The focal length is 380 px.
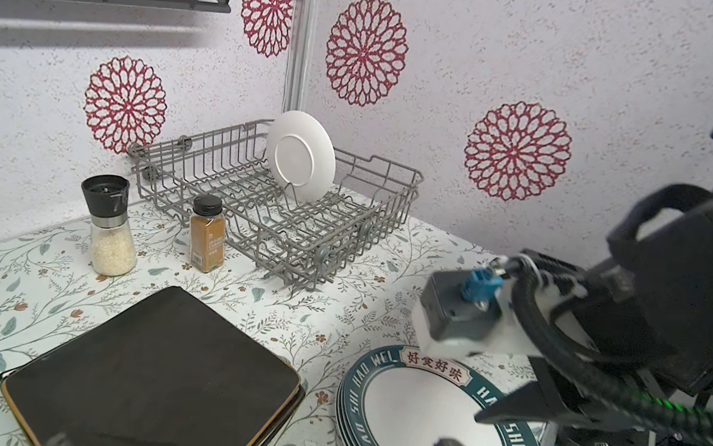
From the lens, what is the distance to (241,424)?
30.2 cm

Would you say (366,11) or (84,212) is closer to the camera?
(84,212)

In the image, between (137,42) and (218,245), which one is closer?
(218,245)

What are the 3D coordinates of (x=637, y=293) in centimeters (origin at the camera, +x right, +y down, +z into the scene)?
(10.6, 2.7, 18.0)

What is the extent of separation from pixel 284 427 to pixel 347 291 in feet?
0.825

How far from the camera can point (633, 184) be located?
74.9 centimetres

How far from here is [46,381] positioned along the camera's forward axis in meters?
0.272

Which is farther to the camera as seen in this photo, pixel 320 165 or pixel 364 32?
pixel 364 32

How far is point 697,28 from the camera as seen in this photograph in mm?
675

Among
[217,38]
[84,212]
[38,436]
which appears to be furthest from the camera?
[217,38]

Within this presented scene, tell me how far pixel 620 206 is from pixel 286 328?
1.980ft

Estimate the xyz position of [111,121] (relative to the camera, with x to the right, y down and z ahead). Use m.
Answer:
(-0.461, -0.184, 0.633)

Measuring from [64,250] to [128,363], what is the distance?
1.046 feet

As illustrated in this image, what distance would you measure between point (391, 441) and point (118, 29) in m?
0.721

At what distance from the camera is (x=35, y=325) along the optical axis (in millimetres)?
377

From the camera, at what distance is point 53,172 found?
564 mm

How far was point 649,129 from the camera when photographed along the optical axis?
723 mm

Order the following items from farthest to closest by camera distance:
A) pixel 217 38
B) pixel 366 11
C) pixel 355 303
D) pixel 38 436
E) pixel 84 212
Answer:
pixel 366 11 → pixel 217 38 → pixel 84 212 → pixel 355 303 → pixel 38 436

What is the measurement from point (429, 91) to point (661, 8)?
1.093ft

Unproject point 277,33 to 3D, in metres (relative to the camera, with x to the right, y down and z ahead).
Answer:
(-0.199, -0.432, 0.924)

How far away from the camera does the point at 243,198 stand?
2.544 ft

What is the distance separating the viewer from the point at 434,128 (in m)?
0.881

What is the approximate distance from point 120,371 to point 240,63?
73.3 centimetres
